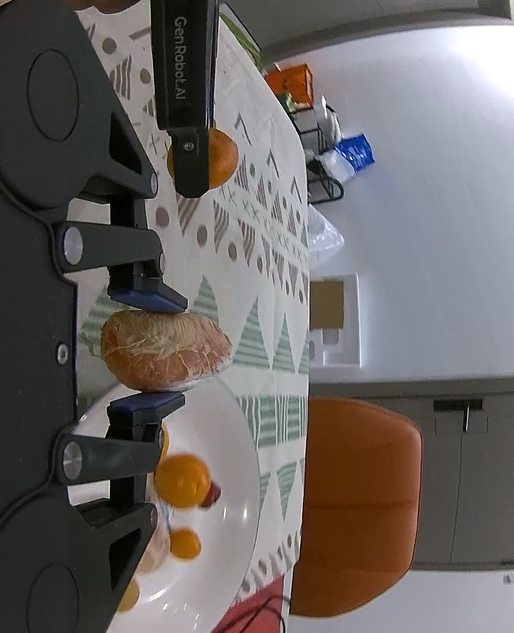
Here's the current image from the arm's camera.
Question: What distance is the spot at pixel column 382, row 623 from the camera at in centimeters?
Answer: approx. 85.6 centimetres

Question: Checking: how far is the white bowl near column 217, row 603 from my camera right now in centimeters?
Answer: approx. 21.7 centimetres

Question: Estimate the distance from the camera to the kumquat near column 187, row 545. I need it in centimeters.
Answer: approx. 21.8 centimetres

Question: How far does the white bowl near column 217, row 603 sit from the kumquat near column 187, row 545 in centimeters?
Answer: approx. 6.2 centimetres

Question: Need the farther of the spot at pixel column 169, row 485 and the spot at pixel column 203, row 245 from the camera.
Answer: the spot at pixel column 203, row 245

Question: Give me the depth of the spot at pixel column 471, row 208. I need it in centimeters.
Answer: approx. 159.2 centimetres

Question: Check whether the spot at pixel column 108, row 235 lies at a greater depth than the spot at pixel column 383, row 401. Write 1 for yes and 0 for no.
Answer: 0

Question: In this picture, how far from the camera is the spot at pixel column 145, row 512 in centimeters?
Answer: approx. 7.9 centimetres

